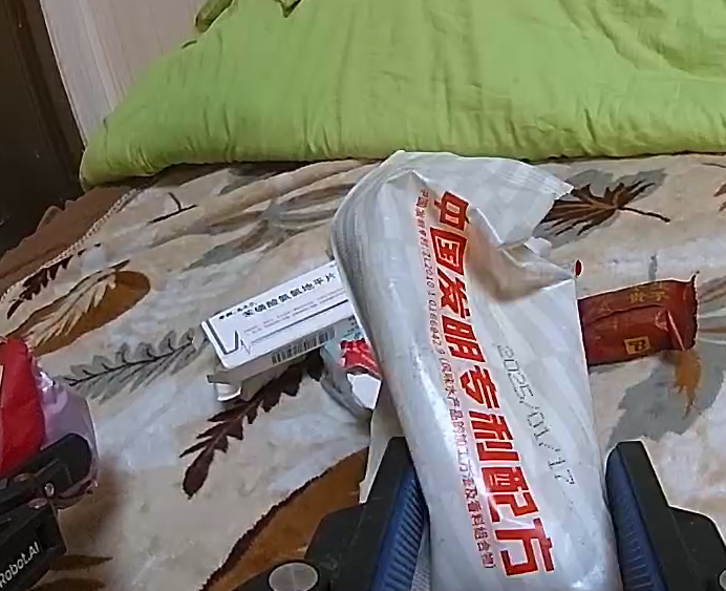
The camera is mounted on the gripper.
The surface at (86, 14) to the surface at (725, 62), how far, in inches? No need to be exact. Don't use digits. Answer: forty-six inches
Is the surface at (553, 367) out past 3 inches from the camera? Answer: yes
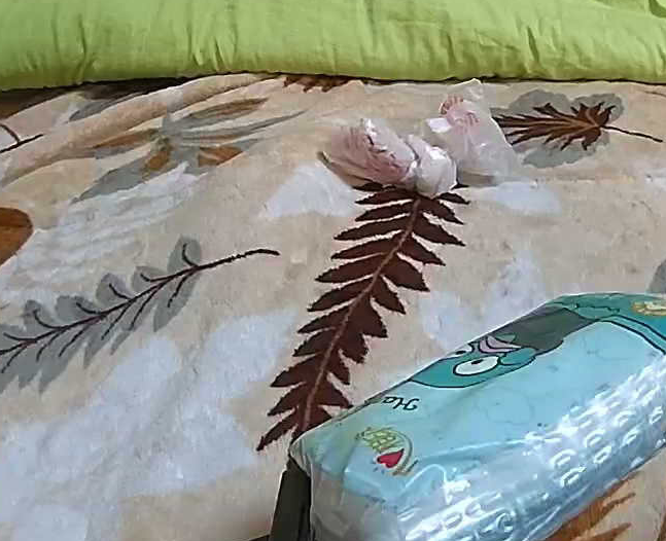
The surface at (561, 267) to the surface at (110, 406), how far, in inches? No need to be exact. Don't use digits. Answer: eight inches
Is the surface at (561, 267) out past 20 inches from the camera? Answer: no
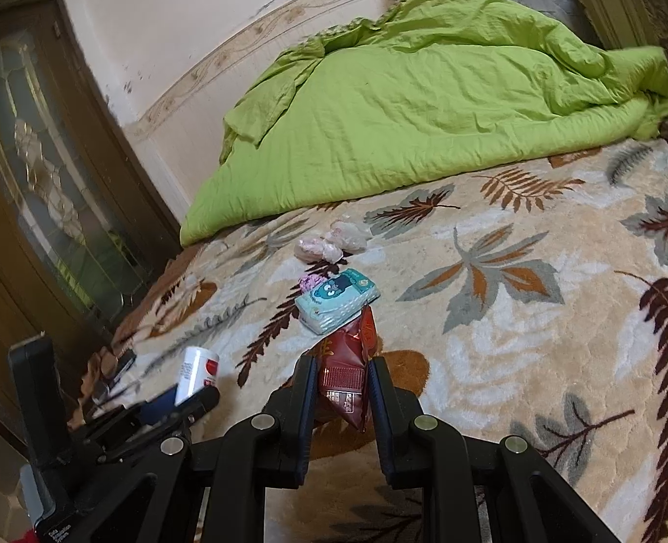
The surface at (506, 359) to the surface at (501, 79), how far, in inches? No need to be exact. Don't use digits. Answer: twenty-three inches
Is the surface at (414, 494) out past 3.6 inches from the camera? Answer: yes
